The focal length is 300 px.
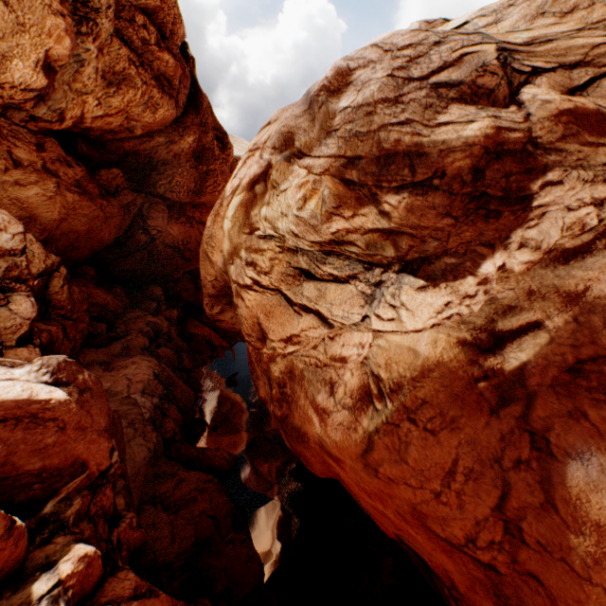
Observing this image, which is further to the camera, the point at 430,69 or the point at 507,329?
the point at 430,69

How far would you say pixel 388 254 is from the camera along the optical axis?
1133 cm

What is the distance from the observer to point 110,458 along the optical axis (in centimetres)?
1002

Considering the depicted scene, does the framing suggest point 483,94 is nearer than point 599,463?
No

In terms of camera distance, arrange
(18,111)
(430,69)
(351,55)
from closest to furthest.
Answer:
1. (430,69)
2. (351,55)
3. (18,111)

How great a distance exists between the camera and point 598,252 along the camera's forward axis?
7770 millimetres

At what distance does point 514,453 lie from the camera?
806 centimetres

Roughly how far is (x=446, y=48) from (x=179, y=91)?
69.2 ft

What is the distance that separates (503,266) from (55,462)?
14.3 metres

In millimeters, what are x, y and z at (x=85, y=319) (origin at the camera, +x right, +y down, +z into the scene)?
(-18098, 1380, 25234)

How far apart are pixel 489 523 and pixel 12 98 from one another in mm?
30315

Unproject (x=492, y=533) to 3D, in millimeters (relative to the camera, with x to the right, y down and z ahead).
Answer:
(5140, 6242, 8203)

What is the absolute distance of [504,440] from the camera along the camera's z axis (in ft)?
26.8

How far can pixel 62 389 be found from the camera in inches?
364

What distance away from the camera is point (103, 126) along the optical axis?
2267 cm

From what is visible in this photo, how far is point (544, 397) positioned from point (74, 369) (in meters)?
14.0

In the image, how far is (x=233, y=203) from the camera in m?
16.0

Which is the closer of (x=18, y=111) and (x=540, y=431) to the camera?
(x=540, y=431)

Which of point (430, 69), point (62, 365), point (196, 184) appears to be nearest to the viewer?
point (62, 365)

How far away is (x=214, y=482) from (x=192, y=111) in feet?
96.2

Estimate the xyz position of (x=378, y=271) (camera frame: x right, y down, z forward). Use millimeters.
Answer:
(2803, -1181, 11281)

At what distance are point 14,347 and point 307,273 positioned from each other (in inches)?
723

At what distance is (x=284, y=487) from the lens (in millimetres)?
25562
